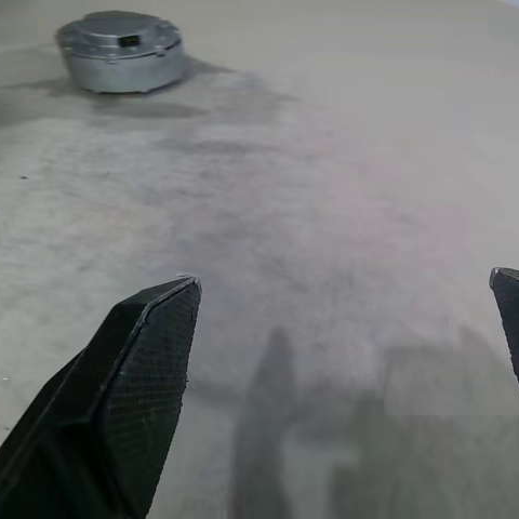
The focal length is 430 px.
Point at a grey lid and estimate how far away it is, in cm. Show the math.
Pixel: (92, 37)
Endpoints: (56, 35), (180, 35)
Size in pixels = 180 - 56 = 124 px
Actual size ≈ 8.2 cm
Depth = focal length * actual size / size in pixels = 430 * 8.2 / 124 = 28.4 cm
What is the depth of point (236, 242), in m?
0.203
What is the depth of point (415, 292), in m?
0.186
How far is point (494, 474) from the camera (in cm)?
12.9
